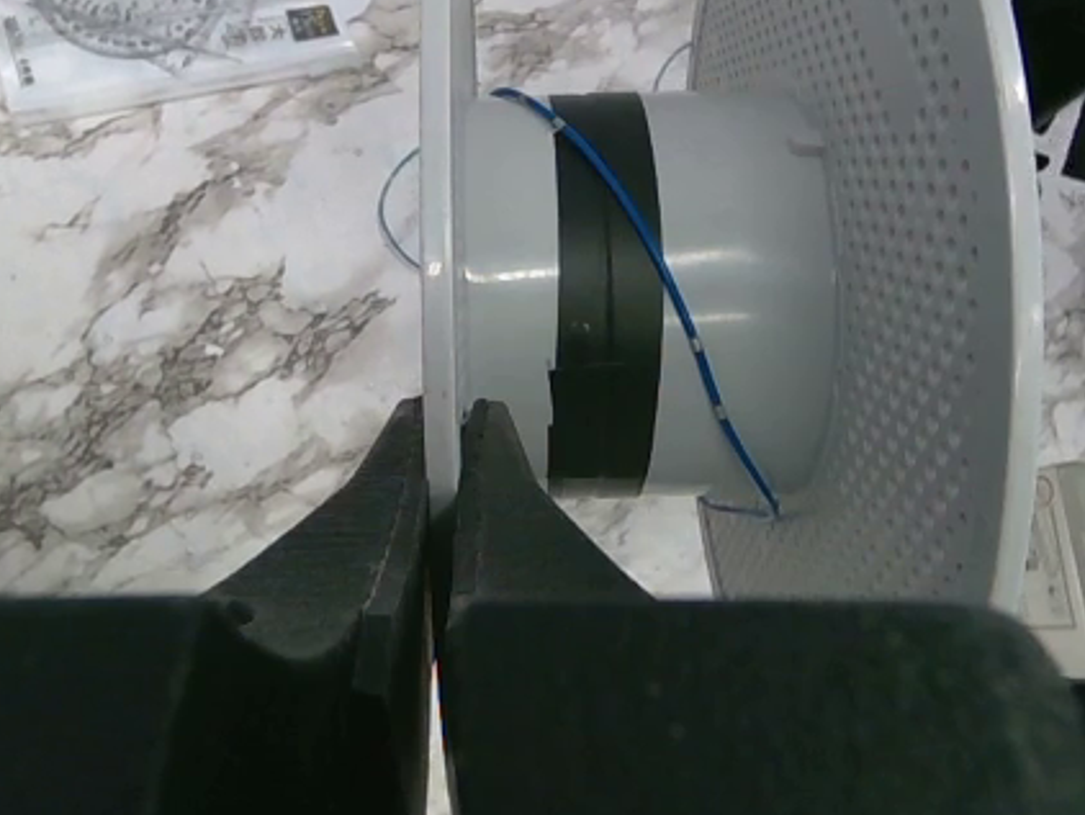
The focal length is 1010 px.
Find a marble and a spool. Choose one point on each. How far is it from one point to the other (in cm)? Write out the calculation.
Marble: at (62, 358), depth ≈ 44.5 cm
Spool: at (834, 191), depth ≈ 16.2 cm
Difference across the image ≈ 25.2 cm
Depth difference = 44.5 − 16.2 = 28.3 cm
Straight-line distance = √(difference across the image² + depth difference²) = √(25.2² + 28.3²) = 37.9 cm
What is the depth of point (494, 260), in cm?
16.2
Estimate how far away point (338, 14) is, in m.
0.55
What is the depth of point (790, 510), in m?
0.17
